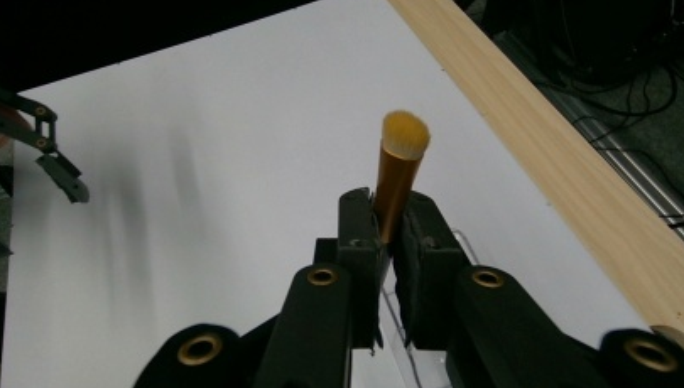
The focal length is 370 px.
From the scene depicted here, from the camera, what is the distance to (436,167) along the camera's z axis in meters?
0.37

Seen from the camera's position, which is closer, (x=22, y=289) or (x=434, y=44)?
(x=22, y=289)

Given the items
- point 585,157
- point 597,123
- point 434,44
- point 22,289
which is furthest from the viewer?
point 597,123

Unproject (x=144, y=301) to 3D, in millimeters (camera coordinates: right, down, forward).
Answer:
(-176, 96, 327)

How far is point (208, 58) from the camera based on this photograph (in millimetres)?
474

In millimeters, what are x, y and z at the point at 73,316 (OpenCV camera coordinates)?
(-238, 109, 325)

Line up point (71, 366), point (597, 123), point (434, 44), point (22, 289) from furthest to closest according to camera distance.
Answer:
point (597, 123) > point (434, 44) > point (22, 289) > point (71, 366)

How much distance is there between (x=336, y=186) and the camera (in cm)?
37.1

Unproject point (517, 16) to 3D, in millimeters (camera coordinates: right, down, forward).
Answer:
(741, -752, 1524)

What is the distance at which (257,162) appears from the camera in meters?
0.39

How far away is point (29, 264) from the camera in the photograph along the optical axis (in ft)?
1.16

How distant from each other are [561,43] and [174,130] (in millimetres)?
1552

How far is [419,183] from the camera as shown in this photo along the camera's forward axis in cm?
36.6

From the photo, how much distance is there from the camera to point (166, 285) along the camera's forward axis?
333 mm

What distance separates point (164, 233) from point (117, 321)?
0.09m

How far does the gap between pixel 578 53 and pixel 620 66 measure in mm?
190

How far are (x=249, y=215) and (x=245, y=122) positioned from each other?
0.12 metres

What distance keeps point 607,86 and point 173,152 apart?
5.702 ft

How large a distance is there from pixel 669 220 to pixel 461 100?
1267 millimetres

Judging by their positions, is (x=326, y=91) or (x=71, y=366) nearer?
(x=71, y=366)

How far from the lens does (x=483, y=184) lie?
361 mm

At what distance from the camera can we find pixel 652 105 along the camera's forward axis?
56.85 inches

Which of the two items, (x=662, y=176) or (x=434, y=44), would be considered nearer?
(x=434, y=44)
